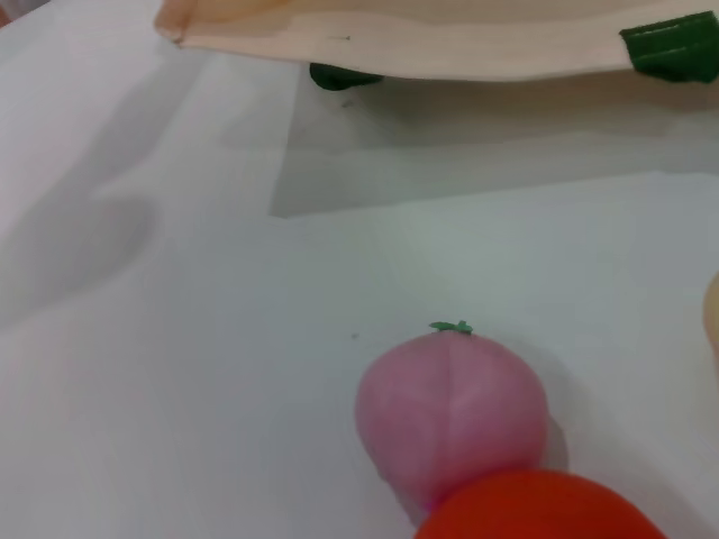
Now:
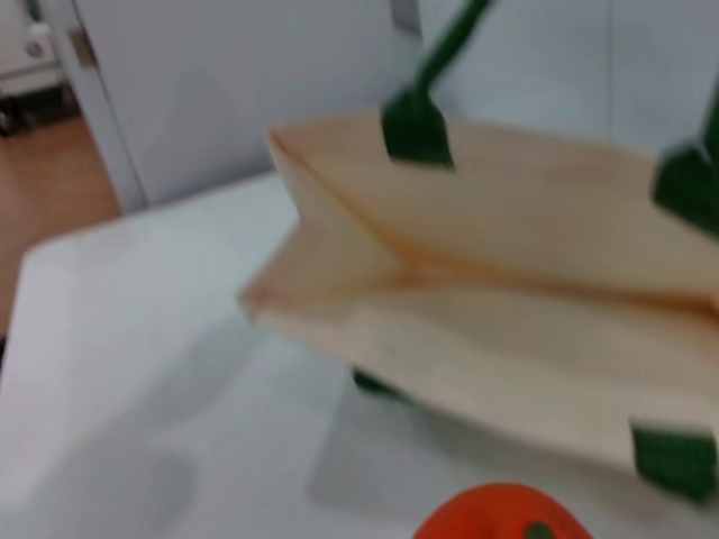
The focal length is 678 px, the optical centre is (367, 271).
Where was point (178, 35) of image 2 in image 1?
out of view
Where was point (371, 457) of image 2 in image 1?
[336, 148]
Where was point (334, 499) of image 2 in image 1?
[305, 191]
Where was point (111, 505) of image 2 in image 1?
[73, 252]
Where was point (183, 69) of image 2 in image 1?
out of view
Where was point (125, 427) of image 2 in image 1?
[69, 186]
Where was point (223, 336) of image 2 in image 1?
[153, 85]
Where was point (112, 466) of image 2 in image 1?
[65, 221]
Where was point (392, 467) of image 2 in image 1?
[360, 151]
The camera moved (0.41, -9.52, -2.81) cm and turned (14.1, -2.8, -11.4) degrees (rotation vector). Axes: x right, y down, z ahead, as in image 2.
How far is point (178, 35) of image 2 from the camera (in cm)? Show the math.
In image 1: out of view, so can't triangulate
Depth by eye: about 86.5 cm
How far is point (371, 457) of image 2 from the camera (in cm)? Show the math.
In image 1: (336, 148)
Lens distortion: small
Corrected for the turn = (336, 148) rotated by (-14.1, 2.8, 11.4) degrees = (377, 315)
Parallax in y = 315 - 457 = -142 px
Pixels from centre = 315 - 271 = 44 px
Depth = (focal length * move down - pixels from centre * move ahead) / parallax = (678 * (-9.52) - 44 * (-2.81)) / (-142) = (-6454.56 - (-123.64)) / (-142) = -6330.92 / (-142) = 44.6 cm
